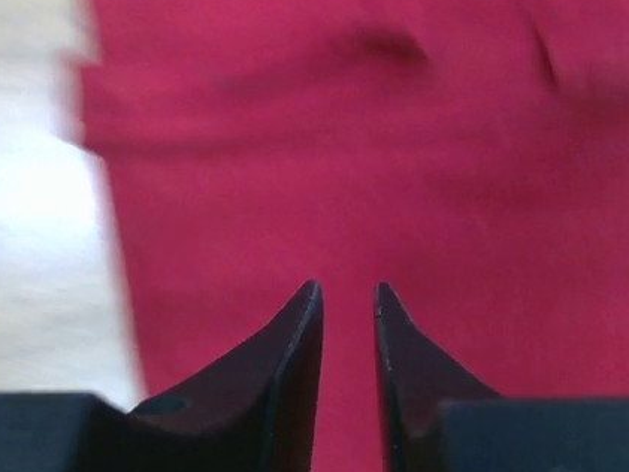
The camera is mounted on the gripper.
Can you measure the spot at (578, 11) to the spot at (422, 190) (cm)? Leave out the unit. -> 10.2
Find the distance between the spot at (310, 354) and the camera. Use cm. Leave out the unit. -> 11.2
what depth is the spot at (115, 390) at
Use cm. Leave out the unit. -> 23.7
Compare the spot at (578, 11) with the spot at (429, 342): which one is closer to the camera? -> spot at (429, 342)
